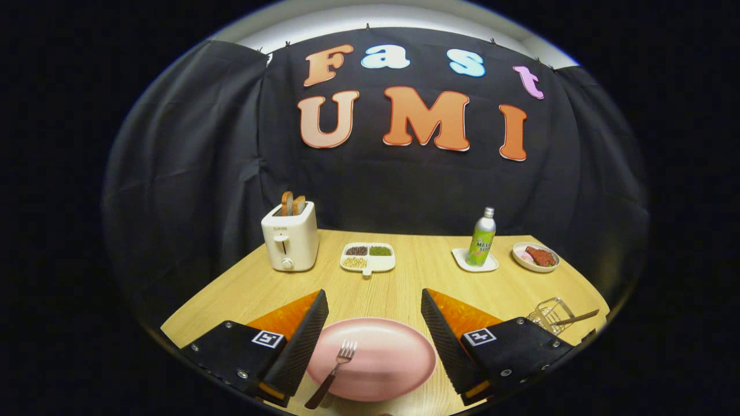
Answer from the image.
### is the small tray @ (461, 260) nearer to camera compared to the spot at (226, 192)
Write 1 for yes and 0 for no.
1

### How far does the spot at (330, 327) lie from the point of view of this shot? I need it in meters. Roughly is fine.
0.26 meters, roughly.

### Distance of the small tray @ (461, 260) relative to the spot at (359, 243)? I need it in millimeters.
It comes to 340 millimeters.

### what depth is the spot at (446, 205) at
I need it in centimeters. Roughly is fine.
It's roughly 77 centimeters from the lens.

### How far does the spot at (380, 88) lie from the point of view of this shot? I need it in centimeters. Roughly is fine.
It's roughly 61 centimeters from the lens.

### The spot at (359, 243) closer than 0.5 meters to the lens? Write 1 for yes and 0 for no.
0

